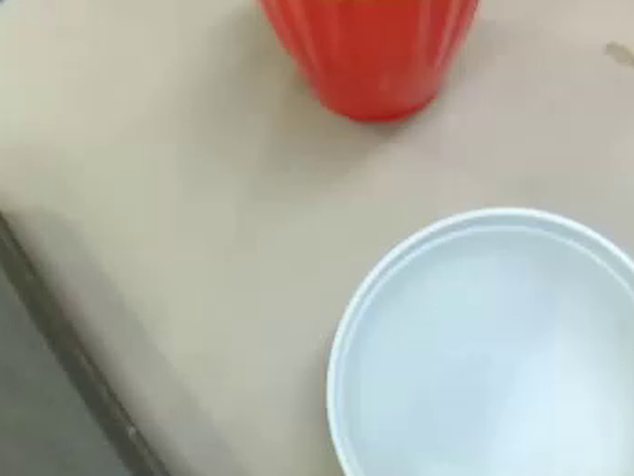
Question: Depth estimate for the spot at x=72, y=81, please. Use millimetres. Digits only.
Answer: 294

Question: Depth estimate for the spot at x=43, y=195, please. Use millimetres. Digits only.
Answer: 277

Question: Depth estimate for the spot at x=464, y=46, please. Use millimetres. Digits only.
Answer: 282

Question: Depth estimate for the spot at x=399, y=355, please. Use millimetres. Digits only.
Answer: 240

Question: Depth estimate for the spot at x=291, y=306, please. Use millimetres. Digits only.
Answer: 252

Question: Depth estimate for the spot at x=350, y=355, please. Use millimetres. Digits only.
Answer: 201

